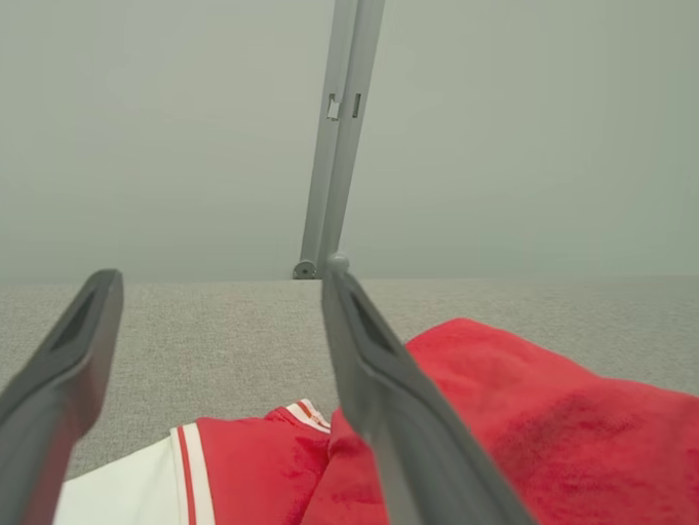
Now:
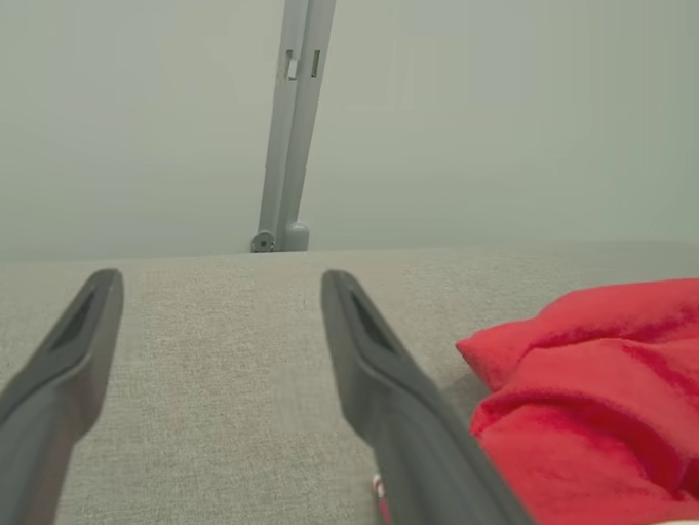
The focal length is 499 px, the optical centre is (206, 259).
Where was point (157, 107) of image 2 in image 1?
[209, 144]
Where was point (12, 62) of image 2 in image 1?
[82, 104]
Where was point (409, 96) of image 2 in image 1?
[446, 134]
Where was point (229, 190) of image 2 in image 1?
[273, 220]
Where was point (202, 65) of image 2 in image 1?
[251, 106]
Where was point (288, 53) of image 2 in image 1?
[331, 96]
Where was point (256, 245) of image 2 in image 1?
[297, 272]
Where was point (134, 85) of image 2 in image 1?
[189, 125]
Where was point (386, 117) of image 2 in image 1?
[424, 154]
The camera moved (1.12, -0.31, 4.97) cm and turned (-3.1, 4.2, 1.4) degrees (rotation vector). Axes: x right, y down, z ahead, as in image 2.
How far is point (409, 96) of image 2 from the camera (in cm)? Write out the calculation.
Match in image 1: (446, 134)
Lens distortion: small
Corrected for the turn = (446, 134) rotated by (3.1, -4.2, -1.4) degrees = (402, 104)
Shift in y = 104 - 96 = 8 px, too small to triangulate
Depth by eye: about 71.4 cm
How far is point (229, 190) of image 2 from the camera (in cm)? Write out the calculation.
Match in image 1: (273, 220)
Lens distortion: small
Corrected for the turn = (273, 220) rotated by (3.1, -4.2, -1.4) degrees = (235, 192)
Shift in x = 235 - 229 = 6 px, too small to triangulate
Depth by eye: about 73.0 cm
